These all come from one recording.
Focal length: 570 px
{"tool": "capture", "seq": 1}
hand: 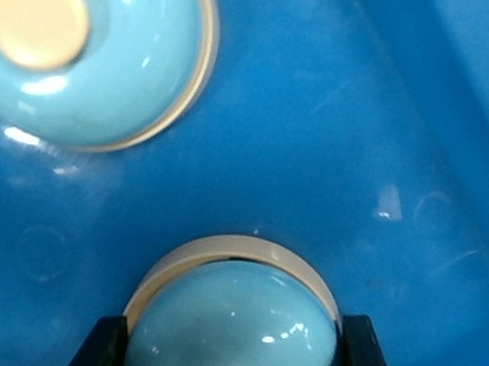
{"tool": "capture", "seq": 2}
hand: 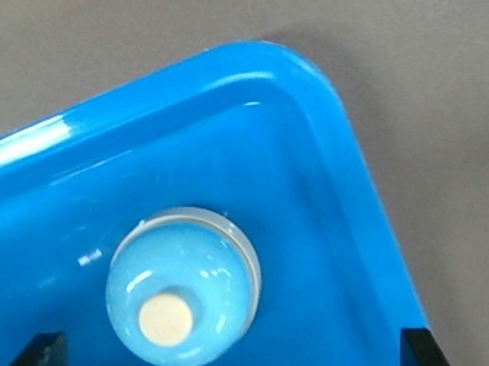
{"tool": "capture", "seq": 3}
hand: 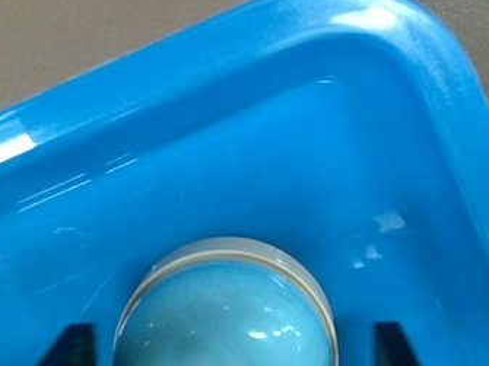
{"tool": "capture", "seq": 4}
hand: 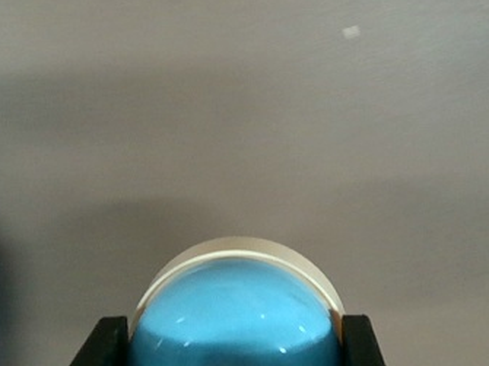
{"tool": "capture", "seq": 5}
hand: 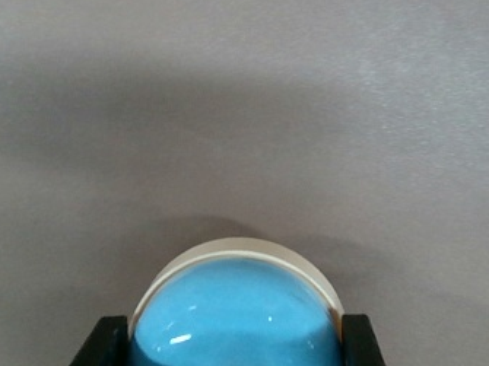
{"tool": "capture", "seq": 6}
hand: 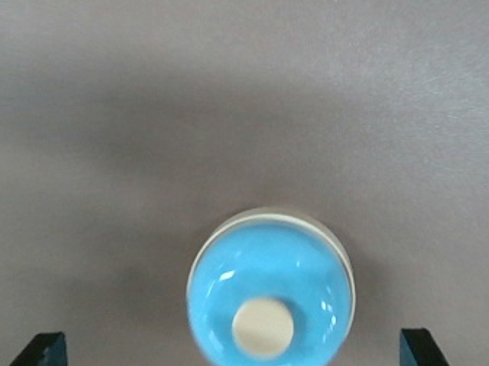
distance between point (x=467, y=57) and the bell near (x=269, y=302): 4.5 in.
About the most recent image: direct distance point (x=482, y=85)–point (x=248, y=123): 3.5 in.
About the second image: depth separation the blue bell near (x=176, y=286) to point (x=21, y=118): 1.4 in.
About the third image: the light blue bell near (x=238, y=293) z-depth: 5.7 in.
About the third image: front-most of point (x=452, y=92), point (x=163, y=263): Point (x=452, y=92).
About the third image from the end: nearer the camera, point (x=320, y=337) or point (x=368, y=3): Point (x=320, y=337).
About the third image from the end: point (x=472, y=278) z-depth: 10.7 in.
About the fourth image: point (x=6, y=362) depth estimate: 11.1 in.
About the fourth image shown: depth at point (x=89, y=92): 10.0 in.
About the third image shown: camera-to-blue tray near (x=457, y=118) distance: 5.3 in.
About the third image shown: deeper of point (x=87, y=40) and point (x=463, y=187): Point (x=87, y=40).
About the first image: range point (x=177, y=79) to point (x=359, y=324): 3.0 in.
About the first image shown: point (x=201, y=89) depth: 6.0 in.
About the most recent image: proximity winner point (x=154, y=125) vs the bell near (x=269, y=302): The bell near (x=269, y=302).
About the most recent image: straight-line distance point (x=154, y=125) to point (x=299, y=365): 4.0 in.
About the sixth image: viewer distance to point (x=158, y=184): 8.8 in.
